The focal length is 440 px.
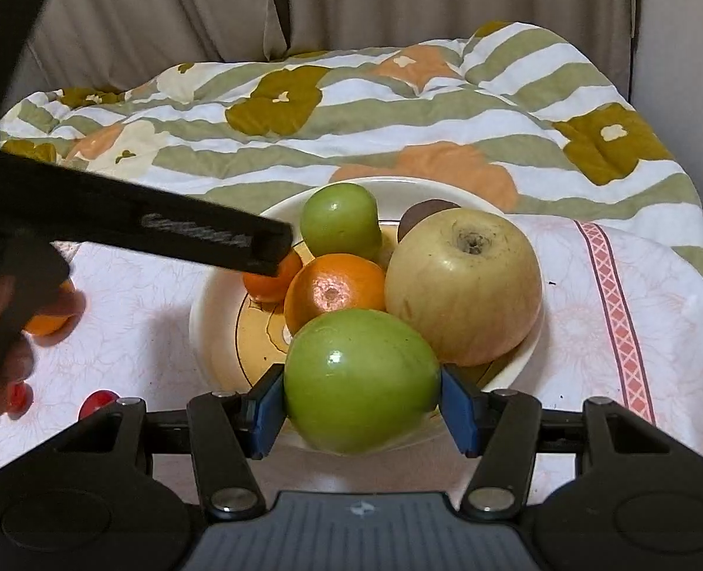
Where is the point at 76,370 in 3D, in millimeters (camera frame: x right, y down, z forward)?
(-202, 64, 272)

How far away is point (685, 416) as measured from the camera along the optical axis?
17.7cm

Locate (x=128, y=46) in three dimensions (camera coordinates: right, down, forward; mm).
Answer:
(-815, -859, 1264)

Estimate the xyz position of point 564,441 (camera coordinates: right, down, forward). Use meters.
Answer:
(0.049, 0.036, 0.088)

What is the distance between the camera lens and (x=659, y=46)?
808mm

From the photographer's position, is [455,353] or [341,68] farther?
[341,68]

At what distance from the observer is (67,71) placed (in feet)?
4.340

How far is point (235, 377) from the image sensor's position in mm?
235

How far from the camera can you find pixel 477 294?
17.2cm

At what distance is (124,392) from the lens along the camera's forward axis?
0.254m

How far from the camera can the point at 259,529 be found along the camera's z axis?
2.07 inches

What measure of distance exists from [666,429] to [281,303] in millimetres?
243

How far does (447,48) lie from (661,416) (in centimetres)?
111.0

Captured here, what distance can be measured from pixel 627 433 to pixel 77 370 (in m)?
0.326

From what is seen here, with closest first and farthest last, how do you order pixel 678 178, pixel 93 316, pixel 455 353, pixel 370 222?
pixel 455 353
pixel 370 222
pixel 93 316
pixel 678 178

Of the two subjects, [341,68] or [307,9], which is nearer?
[341,68]

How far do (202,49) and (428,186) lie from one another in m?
1.263

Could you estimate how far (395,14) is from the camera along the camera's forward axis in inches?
43.81

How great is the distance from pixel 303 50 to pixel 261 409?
4.223ft

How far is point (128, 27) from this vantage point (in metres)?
1.193

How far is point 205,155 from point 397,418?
0.837m

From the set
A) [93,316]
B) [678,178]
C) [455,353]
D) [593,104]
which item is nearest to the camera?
[455,353]

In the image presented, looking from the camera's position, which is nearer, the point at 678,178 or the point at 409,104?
the point at 678,178
